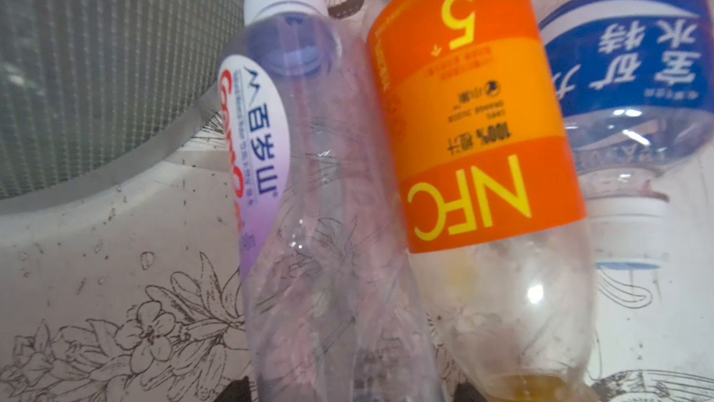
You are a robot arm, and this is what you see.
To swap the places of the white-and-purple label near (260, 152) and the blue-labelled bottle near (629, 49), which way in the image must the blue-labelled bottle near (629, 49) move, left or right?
left
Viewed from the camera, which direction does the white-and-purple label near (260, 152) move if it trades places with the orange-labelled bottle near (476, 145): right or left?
right
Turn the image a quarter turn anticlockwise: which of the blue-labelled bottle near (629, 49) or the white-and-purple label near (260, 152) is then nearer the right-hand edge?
the white-and-purple label
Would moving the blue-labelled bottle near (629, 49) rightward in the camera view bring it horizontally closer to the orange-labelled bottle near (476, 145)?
no
